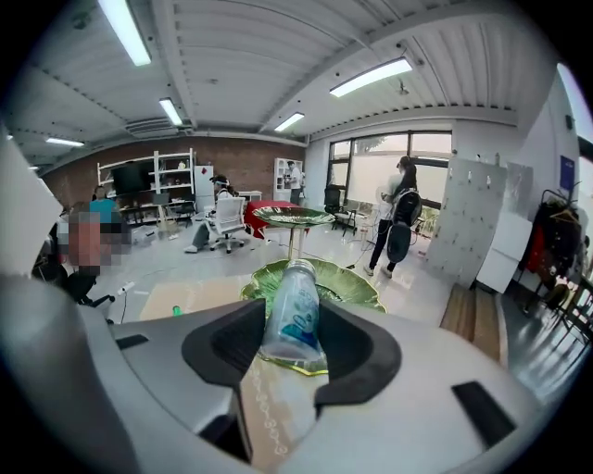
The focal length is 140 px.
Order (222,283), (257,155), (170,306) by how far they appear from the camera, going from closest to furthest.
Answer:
(170,306)
(222,283)
(257,155)

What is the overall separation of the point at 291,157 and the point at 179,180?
3802mm

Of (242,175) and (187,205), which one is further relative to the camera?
(242,175)

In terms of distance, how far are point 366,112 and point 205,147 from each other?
4.49 m

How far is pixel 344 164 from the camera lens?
3.96m

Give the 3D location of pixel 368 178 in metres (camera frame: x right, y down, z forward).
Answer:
(1.967, -1.472, 3.324)

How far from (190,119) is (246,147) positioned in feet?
6.38

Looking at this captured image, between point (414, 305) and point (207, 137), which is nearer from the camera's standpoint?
point (414, 305)

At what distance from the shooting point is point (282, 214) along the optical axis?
0.32 metres

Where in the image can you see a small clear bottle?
(295, 314)

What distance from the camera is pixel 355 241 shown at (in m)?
2.85

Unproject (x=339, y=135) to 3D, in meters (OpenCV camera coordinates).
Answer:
(1.370, -2.954, 3.610)

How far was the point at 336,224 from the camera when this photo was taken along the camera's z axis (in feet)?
12.74

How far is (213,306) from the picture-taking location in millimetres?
339

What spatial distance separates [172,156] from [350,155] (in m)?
4.97

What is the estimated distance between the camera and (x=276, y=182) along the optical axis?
481.9 cm

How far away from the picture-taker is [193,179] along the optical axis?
10.585 ft

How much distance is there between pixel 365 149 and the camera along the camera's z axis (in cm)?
323.2
